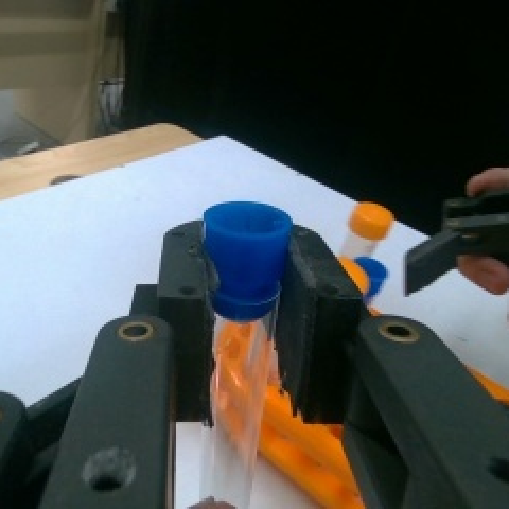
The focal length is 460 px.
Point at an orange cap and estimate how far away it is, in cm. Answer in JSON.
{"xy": [370, 221], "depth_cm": 23.7}
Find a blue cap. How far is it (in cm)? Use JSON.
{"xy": [249, 289], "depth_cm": 9.6}
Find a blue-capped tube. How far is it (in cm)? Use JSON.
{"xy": [244, 261], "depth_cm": 9.3}
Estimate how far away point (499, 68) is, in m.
0.91
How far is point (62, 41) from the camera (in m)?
1.64
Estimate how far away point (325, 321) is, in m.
0.08
